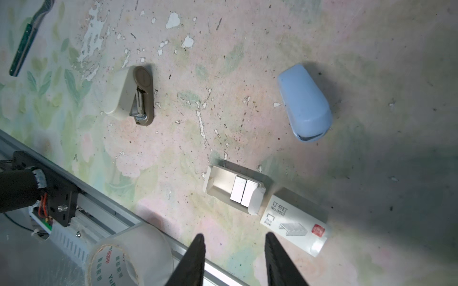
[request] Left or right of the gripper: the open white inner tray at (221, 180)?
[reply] left
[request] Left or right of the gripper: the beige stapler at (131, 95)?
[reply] left
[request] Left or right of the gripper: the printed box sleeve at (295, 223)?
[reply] right
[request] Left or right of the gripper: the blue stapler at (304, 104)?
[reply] right
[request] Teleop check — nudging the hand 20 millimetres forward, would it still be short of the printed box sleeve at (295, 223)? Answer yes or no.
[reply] Yes
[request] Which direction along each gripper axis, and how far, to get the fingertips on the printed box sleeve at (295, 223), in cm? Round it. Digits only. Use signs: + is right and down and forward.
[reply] 6, 3, 4
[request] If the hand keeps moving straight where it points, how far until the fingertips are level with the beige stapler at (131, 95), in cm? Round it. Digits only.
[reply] 13
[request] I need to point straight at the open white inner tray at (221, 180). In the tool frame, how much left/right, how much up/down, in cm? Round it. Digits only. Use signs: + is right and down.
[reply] -1, 2
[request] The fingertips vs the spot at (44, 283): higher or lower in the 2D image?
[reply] Higher
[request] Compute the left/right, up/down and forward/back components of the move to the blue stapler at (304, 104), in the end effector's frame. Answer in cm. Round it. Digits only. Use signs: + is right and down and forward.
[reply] 5, -6, 5
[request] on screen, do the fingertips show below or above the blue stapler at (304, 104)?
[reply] Below
